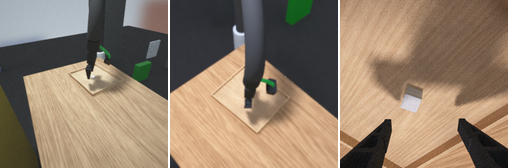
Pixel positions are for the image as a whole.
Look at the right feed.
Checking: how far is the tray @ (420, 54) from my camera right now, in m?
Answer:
I'd estimate 0.124 m.
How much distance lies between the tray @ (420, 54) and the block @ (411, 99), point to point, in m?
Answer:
It's about 0.047 m.
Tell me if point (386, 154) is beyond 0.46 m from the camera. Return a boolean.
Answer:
False
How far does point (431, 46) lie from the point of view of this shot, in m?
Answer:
0.120 m from the camera.
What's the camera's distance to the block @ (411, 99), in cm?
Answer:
Maybe 12.8 cm.
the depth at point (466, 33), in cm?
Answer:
Maybe 11.4 cm.
